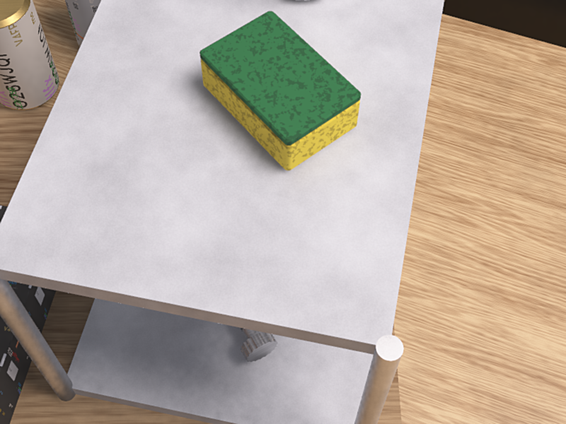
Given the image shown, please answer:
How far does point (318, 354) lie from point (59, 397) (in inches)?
8.45

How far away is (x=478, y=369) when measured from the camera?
0.690 metres

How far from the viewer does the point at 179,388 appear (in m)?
0.664

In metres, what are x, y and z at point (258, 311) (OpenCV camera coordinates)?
(-0.014, 0.057, 0.467)

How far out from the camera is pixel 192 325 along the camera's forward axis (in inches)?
27.25

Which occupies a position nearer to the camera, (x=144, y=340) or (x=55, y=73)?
(x=144, y=340)

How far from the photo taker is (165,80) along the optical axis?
1.815ft

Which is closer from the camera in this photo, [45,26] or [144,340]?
[144,340]

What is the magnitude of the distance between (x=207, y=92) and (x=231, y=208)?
0.092 meters

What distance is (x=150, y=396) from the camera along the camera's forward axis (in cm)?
66.0

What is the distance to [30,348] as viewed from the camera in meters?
0.572

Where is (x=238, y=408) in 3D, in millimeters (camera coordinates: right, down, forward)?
(-36, 157, 656)

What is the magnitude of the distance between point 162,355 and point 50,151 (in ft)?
0.743

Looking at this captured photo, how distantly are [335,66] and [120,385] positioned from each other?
310mm

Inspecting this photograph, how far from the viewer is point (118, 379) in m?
0.668

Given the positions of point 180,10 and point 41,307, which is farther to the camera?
point 41,307

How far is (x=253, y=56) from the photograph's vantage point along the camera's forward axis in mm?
520

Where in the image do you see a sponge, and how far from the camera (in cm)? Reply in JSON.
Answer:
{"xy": [280, 89], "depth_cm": 50.6}
